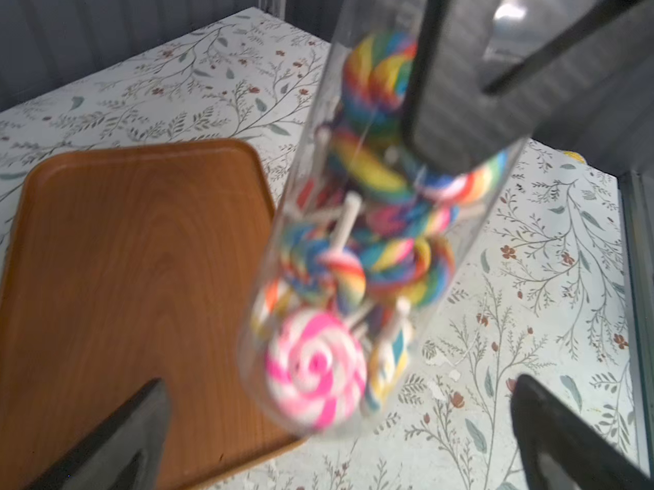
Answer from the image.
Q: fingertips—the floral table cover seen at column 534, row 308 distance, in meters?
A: I estimate 0.341 meters.
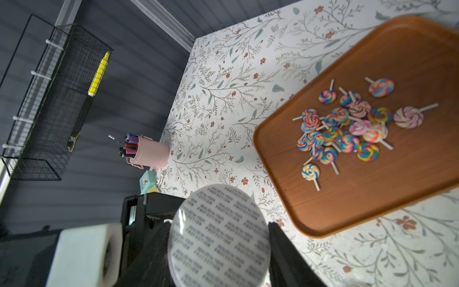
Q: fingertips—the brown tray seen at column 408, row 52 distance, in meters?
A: I estimate 0.349 meters.
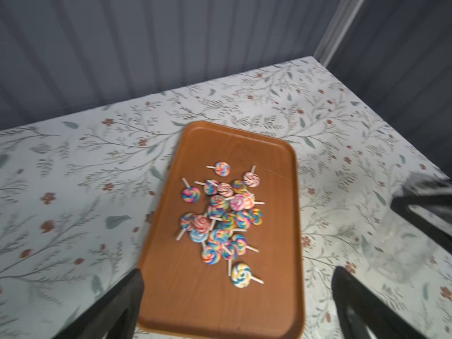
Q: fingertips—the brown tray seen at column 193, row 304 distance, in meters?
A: I estimate 0.184 meters.
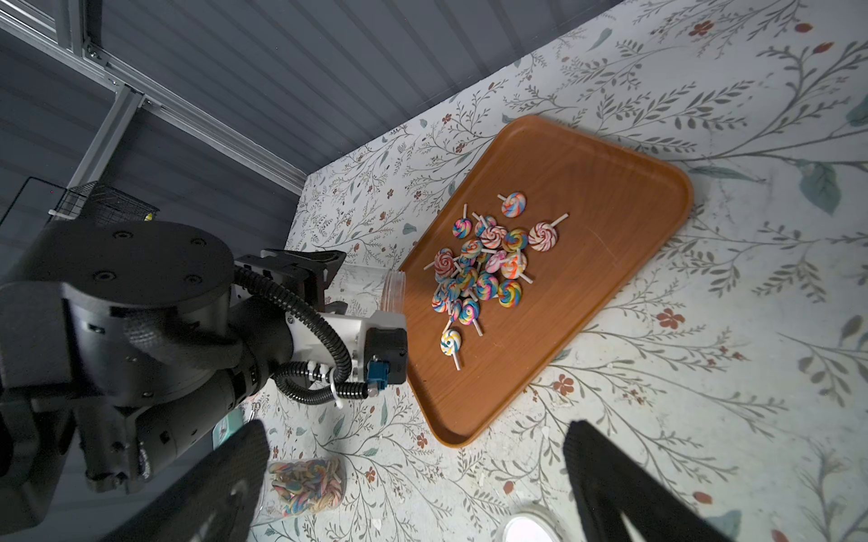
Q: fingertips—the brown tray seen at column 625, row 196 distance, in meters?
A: I estimate 0.267 meters.
